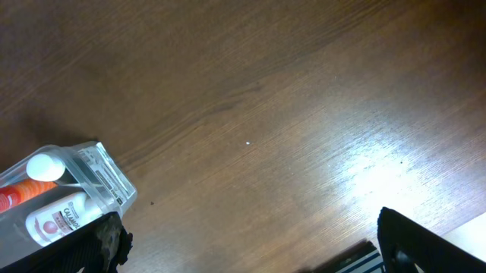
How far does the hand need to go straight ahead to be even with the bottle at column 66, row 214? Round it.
20 cm
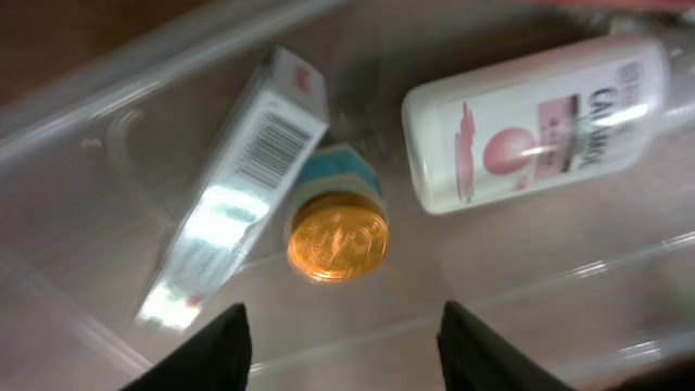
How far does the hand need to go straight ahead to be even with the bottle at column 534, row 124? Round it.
6 cm
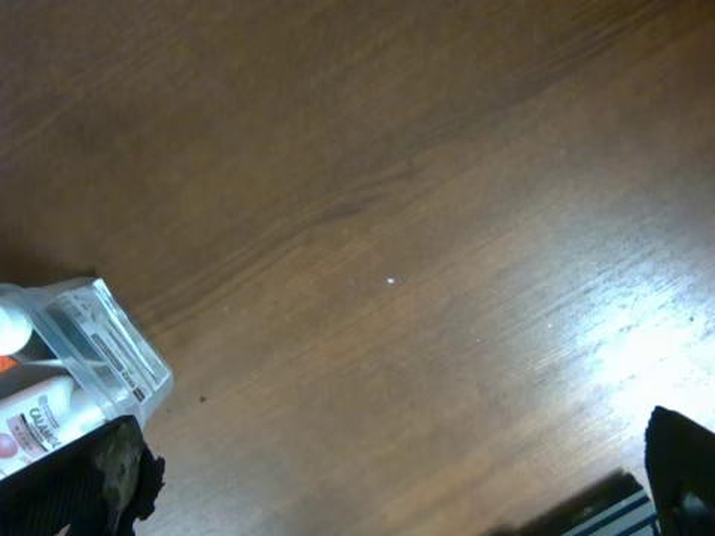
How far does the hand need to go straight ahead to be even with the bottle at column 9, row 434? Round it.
20 cm
